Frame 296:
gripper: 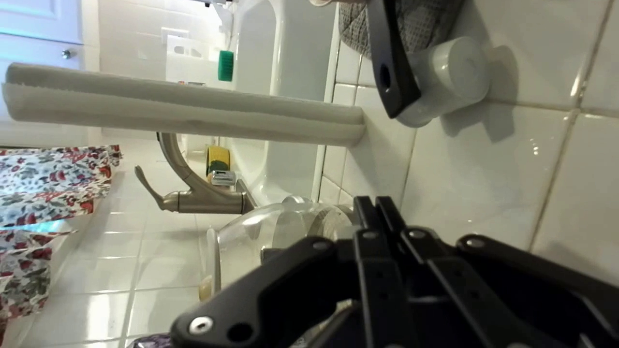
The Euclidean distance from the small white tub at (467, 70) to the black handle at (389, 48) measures 0.05 m.
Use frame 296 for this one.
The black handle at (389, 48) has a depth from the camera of 0.21 m.
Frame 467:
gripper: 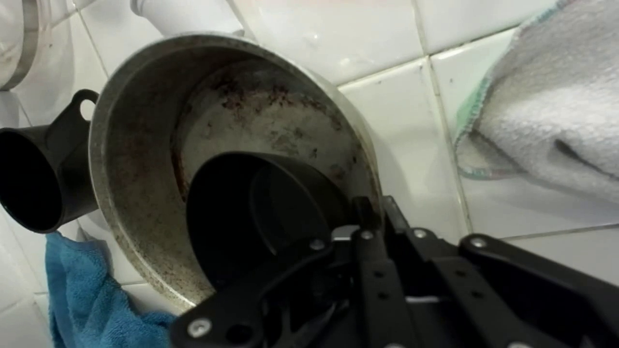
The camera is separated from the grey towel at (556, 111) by 0.15 m.
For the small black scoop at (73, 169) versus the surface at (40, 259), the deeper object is the surface at (40, 259).
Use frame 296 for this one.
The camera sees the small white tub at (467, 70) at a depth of 0.20 m.
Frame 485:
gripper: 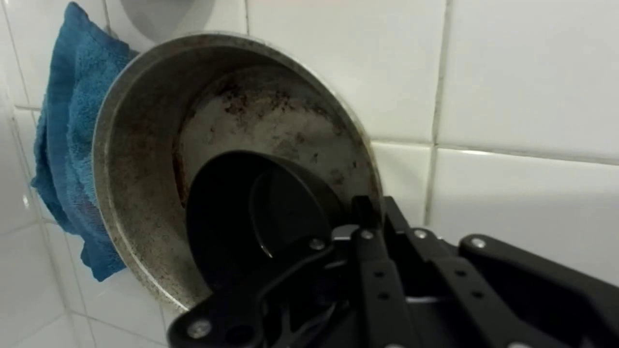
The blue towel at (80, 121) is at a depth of 0.24 m.
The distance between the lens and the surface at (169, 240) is 0.23 m.
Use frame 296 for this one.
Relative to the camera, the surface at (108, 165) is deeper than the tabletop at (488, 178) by 0.77 m.
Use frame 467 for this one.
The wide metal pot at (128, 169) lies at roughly 0.22 m from the camera.
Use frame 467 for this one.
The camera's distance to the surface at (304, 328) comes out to 0.12 m.
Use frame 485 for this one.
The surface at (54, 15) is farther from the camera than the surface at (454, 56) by 0.09 m.
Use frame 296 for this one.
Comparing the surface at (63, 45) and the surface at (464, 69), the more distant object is the surface at (63, 45).
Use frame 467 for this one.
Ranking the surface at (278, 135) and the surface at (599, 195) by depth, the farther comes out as the surface at (278, 135).
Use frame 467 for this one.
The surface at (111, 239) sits 0.33 m from the camera.
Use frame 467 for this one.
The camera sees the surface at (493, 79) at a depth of 0.17 m.
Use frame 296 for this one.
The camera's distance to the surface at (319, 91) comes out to 0.84 m.
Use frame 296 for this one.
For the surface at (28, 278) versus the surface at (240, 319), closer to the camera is the surface at (240, 319).
